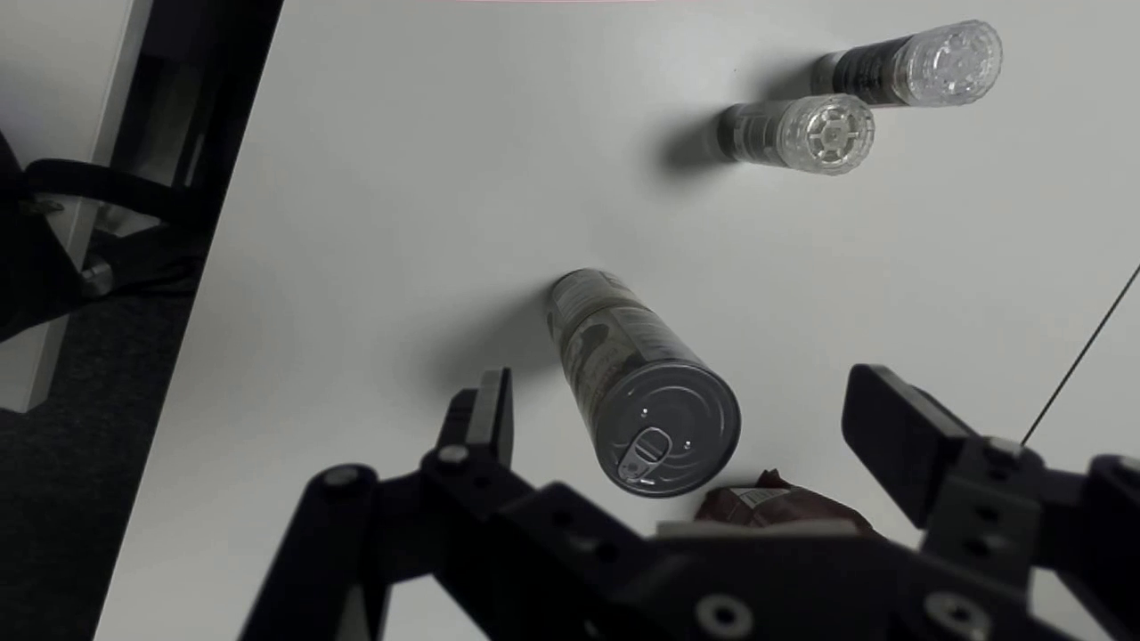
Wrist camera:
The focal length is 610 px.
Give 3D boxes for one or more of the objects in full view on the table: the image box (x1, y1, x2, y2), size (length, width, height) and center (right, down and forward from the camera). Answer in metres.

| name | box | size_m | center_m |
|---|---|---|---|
| tin can | [547, 269, 740, 498] | [0.077, 0.070, 0.209] | [0.029, 0.021, 0.397] |

